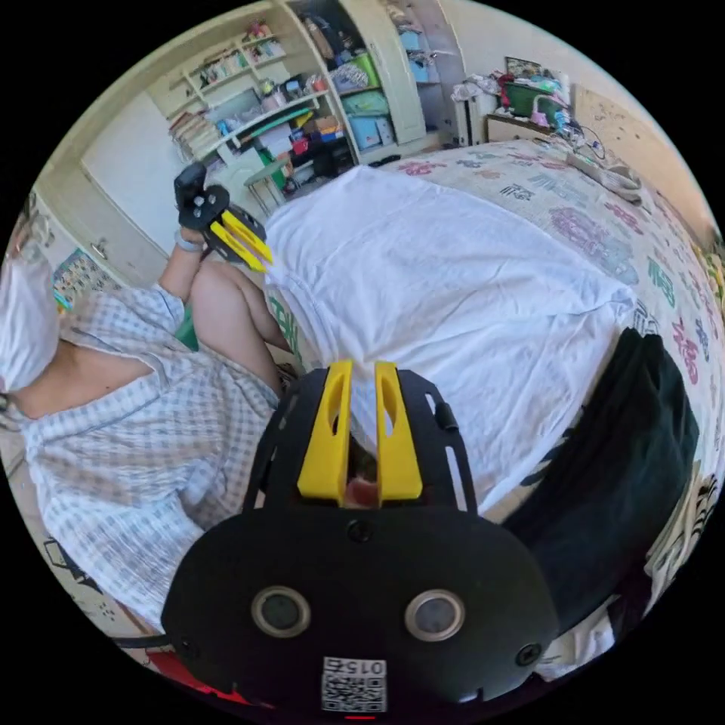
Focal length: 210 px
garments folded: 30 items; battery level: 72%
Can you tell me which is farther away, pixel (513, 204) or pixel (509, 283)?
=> Pixel (513, 204)
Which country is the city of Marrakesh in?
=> Marrakesh is in Morocco.
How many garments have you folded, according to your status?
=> 30 items.
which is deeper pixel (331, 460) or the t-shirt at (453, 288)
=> The t-shirt at (453, 288)
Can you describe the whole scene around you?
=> I'm in a bedroom, looking over a bed with a patterned cover where a white garment is spread out and a black one lies beside it. A person in a checked outfit sits on the left with a yellow-tipped gripper at one hand. Behind them are crowded shelves and an open cupboard.
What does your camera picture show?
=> It shows a person with a gripper sitting beside a bed that has clothes laid out on it, in a cluttered bedroom.
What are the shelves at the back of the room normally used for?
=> They are normally used for storing and displaying books and other belongings.
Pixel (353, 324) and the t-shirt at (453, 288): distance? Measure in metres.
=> About 0.123 m
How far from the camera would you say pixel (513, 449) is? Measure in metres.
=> About 0.148 m
